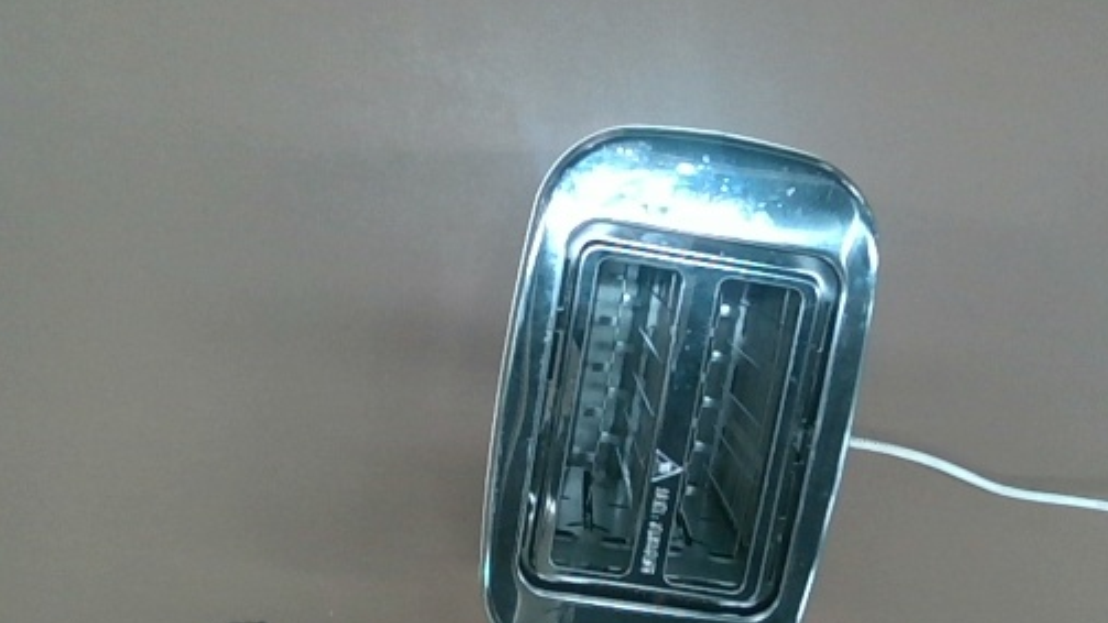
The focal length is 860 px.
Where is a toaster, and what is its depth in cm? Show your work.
Pixel: (679, 406)
Opposite edges: (500, 379), (849, 441)
Apparent size = sqrt((849 - 500)^2 + (441 - 379)^2) = 354 px
Actual size: about 15.5 cm
Depth = focal length * actual size / apparent size = 860 * 15.5 / 354 = 37.7 cm
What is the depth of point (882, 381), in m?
0.555
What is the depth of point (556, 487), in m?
0.376
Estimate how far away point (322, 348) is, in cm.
54.6
